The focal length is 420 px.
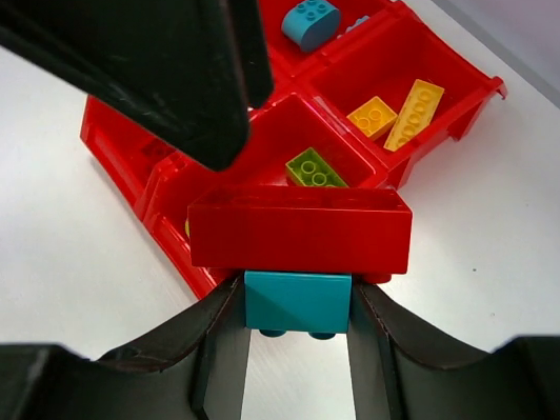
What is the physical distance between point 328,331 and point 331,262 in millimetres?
22

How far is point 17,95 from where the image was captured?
0.48 m

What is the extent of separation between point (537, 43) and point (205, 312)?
499 millimetres

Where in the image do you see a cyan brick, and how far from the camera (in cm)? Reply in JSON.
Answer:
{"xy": [297, 300], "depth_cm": 12.2}

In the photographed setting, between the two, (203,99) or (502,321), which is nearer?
(203,99)

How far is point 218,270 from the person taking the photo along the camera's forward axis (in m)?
0.13

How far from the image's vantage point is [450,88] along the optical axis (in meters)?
0.43

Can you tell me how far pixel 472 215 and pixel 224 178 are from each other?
23.6 cm

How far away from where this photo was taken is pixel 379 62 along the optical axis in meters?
0.42

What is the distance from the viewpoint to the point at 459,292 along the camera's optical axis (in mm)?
359

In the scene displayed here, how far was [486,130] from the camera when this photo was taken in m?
0.42

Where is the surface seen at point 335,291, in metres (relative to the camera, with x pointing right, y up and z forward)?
(0.016, -0.024, 0.120)

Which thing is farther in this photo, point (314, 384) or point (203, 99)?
point (314, 384)

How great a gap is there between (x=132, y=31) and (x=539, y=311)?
15.38 inches

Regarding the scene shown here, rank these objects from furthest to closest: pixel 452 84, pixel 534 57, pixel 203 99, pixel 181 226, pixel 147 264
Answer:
pixel 534 57
pixel 452 84
pixel 147 264
pixel 181 226
pixel 203 99

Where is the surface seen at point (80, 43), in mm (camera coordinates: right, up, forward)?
(-36, 30, 76)

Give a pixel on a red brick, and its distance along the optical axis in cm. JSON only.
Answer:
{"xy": [299, 228], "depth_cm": 11.7}

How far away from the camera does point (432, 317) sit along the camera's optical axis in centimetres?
35.2

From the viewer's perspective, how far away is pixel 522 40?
453 millimetres
